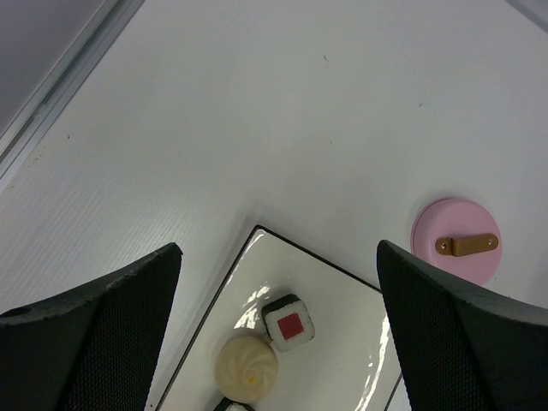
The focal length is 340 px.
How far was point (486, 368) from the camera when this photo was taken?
0.07 meters

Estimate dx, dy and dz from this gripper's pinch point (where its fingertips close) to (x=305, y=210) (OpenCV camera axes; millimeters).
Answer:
(30, -15, 215)

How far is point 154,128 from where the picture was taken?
33.9 centimetres

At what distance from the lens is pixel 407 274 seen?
11.2cm

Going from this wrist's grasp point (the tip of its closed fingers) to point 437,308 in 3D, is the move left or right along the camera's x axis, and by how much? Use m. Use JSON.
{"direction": "right", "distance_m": 0.045}

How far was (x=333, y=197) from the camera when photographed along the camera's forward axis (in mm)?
373

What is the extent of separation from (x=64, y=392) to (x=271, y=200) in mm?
293

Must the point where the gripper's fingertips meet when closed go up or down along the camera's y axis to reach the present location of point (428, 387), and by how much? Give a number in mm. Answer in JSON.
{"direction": "down", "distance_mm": 34}

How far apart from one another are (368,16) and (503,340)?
431 mm

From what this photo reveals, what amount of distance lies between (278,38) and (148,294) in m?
0.34

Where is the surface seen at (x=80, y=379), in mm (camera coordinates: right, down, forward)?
(-45, 39, 75)

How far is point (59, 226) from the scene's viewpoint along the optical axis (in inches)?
12.31

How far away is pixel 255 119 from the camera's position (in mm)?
362

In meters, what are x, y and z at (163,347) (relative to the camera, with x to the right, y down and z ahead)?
(-0.110, 0.134, 0.320)

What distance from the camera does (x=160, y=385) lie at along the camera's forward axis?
12.43 inches

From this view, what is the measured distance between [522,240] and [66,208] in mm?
521

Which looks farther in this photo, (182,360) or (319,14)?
(319,14)

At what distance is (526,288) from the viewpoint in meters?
0.41

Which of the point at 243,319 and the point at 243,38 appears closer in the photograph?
the point at 243,319

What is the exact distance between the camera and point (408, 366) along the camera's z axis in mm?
111

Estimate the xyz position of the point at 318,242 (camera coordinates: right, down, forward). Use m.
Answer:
(0.043, 0.039, 0.364)

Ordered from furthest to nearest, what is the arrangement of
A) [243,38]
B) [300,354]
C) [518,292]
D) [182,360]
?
[518,292] > [243,38] > [300,354] > [182,360]

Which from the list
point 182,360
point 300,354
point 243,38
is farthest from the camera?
point 243,38

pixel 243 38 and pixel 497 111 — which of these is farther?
pixel 497 111

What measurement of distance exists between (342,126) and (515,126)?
0.24 meters

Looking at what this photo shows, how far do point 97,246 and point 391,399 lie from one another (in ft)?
1.12

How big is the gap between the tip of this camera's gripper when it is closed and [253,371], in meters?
0.20
